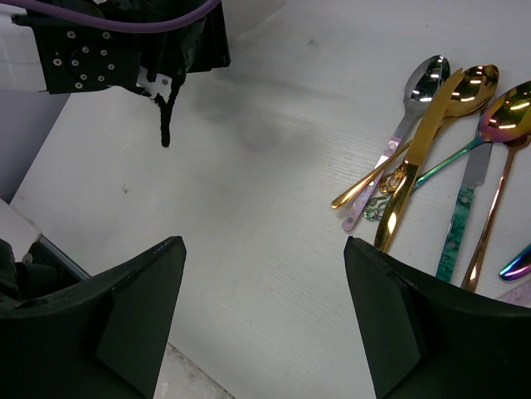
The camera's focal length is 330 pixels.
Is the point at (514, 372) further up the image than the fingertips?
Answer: No.
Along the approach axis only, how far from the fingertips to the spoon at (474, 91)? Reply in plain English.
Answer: Moving straight along its axis, the tool tip reaches the level of the spoon at (474, 91) after 0.208 meters.
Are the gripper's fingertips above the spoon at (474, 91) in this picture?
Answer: No.
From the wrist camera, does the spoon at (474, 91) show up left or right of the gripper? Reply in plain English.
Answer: Measured against the claw, the spoon at (474, 91) lies right.
